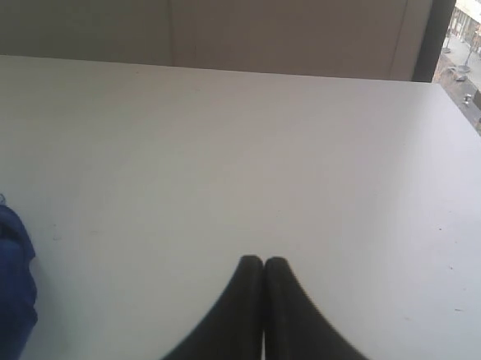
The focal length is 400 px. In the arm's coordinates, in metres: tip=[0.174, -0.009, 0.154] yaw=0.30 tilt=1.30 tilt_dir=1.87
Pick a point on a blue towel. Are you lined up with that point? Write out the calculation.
Blue towel: at (19, 328)
Spot straight below the gripper: below the image
Gap right in the image ≈ -0.154 m
Gap up in the image ≈ 0.081 m
Image right, in the arm's axes = (cos(yaw), sin(yaw)) = (cos(0.30), sin(0.30)) = (0.955, 0.296)
Image up, in the arm's axes = (-sin(yaw), cos(yaw)) = (-0.296, 0.955)
Move = gap right × image right + gap up × image up = -0.154 × (0.955, 0.296) + 0.081 × (-0.296, 0.955) = (-0.171, 0.032) m
New position = tip + move = (0.174, -0.009) + (-0.171, 0.032) = (0.003, 0.023) m
Distance to move = √((-0.171)² + 0.032²) = 0.174 m
Lined up (within 0.02 m)? 0.174 ≥ 0.02, so no
